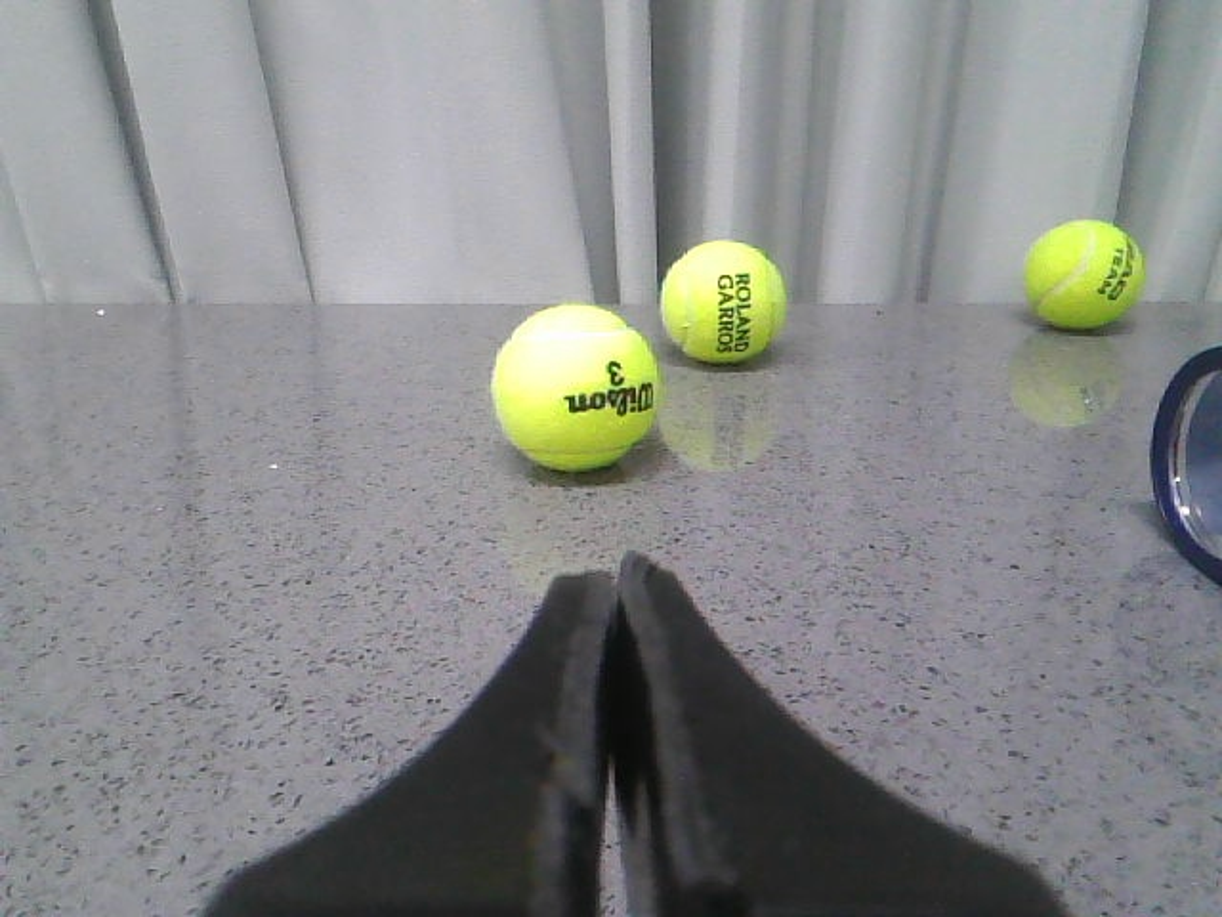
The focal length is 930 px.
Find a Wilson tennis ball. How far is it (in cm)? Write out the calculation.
Position in the image: (575, 373)
Edges: (516, 446), (632, 329)
Apparent size = sqrt((632 - 516)^2 + (446 - 329)^2) = 165 px
Actual size: about 6.5 cm
Depth = focal length * actual size / apparent size = 930 * 6.5 / 165 = 36.6 cm
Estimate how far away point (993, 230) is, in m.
0.64
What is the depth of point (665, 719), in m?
0.08
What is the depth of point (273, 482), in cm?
38.7
